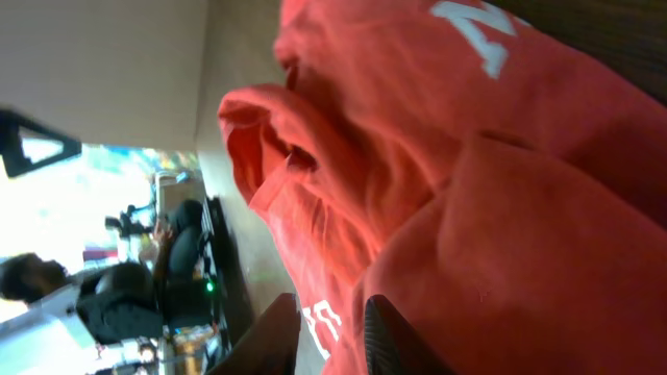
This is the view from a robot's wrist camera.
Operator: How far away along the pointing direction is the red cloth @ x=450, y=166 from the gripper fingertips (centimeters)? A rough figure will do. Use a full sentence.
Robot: The red cloth @ x=450, y=166 lies ahead of the gripper tips, along the gripper axis, by 5 centimeters.
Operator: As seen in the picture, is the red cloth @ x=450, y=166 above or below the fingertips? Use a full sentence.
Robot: In the picture, the red cloth @ x=450, y=166 is above the fingertips.
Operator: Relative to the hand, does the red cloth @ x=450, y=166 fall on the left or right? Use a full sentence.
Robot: With the gripper as reference, the red cloth @ x=450, y=166 sits to the right.
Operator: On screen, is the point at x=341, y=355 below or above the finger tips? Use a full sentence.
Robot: The point at x=341, y=355 appears below the finger tips in the photo.
